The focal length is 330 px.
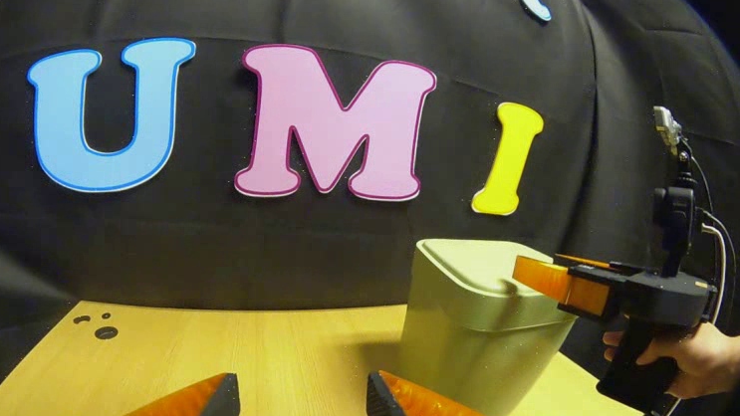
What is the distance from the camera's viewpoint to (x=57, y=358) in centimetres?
30.4

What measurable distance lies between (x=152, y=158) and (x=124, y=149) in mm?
56

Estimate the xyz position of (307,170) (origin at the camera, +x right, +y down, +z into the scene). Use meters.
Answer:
(-0.107, -0.075, 0.546)

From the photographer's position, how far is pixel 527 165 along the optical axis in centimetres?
73.1

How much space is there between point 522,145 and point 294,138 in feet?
1.755

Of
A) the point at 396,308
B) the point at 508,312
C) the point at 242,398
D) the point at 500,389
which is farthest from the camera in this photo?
the point at 396,308

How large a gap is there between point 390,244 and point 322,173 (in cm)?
22.6

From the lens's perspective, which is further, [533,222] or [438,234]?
[533,222]

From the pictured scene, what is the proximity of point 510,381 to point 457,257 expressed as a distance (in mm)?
195

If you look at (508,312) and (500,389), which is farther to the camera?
(500,389)

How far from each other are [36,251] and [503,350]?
0.857m

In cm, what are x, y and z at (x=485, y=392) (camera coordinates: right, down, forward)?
(15.8, 24.4, 31.2)

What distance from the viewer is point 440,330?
0.332m

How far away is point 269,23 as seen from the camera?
17.37 inches

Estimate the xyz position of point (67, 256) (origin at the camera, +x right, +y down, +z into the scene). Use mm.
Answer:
(-616, 99, 429)

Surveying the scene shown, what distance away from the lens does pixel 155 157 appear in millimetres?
435

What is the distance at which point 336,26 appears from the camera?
1.585 feet

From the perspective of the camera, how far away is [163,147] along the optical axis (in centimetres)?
43.7

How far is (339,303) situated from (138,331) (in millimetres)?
446

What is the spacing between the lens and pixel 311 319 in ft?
2.137

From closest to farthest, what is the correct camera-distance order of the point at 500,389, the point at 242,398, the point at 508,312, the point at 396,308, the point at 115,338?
the point at 508,312 < the point at 500,389 < the point at 242,398 < the point at 115,338 < the point at 396,308

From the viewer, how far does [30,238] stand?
37.2 cm

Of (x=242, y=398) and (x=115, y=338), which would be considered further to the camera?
(x=115, y=338)
